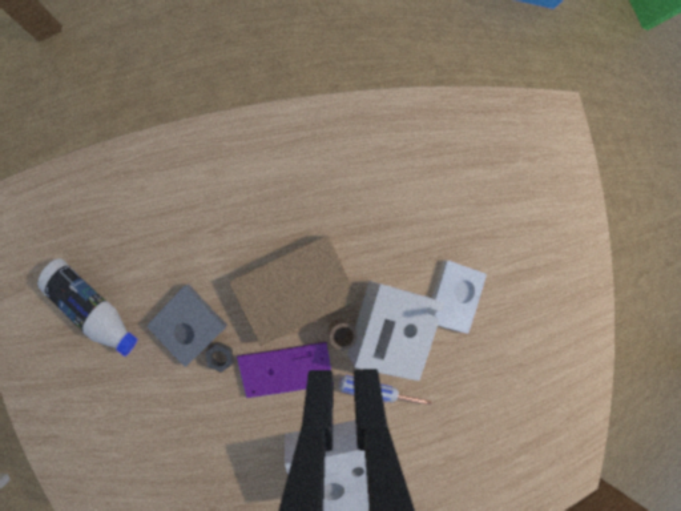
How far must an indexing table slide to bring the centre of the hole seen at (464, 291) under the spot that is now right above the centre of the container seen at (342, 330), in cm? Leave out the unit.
17.5
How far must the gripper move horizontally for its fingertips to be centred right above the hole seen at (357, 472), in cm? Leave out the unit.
23.8
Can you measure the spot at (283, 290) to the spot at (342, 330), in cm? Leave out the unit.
9.3
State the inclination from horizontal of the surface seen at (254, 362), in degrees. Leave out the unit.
1
